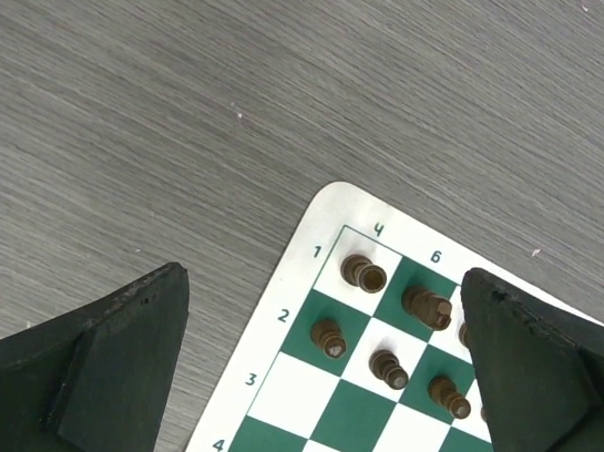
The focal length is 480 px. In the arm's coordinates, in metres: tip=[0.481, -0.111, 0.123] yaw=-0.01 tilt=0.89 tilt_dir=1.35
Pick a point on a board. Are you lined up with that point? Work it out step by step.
Board: pixel (288, 389)
Going straight down, the gripper lands at: (276, 252)
Error right in the image ≈ 0.007 m
Error up in the image ≈ -0.072 m
Image right, in the arm's axes = (cos(yaw), sin(yaw)) = (cos(-0.01), sin(-0.01)) = (1.000, -0.010)
Image up, in the arm's axes = (-sin(yaw), cos(yaw)) = (0.010, 1.000)
Move = error right * image right + error up * image up = 0.007 * (1.000, -0.010) + (-0.072) * (0.010, 1.000) = (0.006, -0.072) m
Target = tip + move = (0.481, -0.111) + (0.006, -0.072) = (0.487, -0.183) m
Distance to move = sqrt(0.006^2 + (-0.072)^2) = 0.072 m
Lined up (within 0.02 m)? 0.072 >= 0.02, so no
